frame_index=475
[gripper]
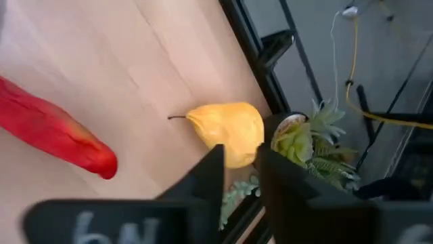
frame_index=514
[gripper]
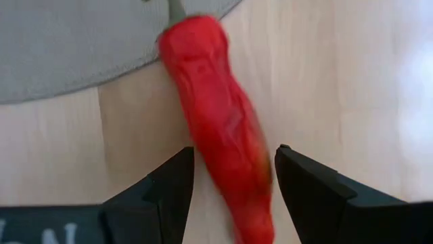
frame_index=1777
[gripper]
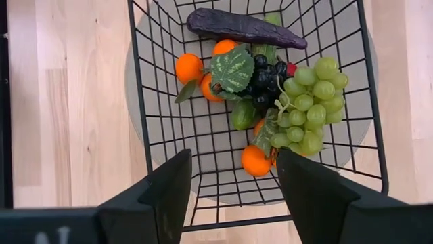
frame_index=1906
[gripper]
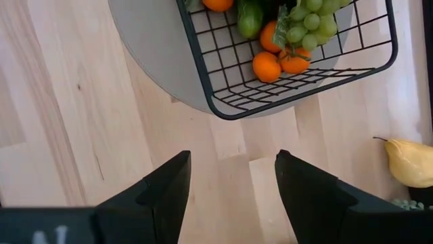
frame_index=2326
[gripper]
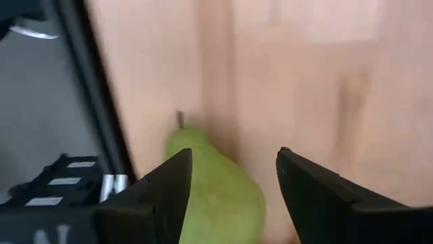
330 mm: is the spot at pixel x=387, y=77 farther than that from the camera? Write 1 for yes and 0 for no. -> 0
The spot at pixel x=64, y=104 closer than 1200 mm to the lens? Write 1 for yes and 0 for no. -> 1
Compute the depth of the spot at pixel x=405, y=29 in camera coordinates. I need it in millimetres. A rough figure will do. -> ~139 mm
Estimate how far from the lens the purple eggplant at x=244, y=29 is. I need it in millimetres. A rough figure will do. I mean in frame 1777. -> ~288 mm
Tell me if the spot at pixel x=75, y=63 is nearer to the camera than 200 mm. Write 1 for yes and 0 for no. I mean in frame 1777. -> 0
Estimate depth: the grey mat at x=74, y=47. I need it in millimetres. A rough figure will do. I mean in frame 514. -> ~106 mm
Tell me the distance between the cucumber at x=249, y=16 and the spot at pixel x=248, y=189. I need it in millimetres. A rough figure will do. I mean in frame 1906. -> ~259 mm
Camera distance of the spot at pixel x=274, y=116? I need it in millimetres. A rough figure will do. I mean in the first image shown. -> ~321 mm
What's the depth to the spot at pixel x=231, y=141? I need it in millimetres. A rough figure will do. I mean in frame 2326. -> ~179 mm
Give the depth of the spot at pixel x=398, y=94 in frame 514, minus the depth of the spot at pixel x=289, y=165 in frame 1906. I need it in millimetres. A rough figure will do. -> 68 mm
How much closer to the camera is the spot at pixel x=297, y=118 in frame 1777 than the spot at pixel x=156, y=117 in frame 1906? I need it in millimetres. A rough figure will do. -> 73 mm
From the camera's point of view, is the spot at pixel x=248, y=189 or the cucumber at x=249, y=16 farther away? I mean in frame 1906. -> the spot at pixel x=248, y=189
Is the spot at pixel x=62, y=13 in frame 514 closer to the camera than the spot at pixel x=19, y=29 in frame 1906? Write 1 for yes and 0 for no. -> 1
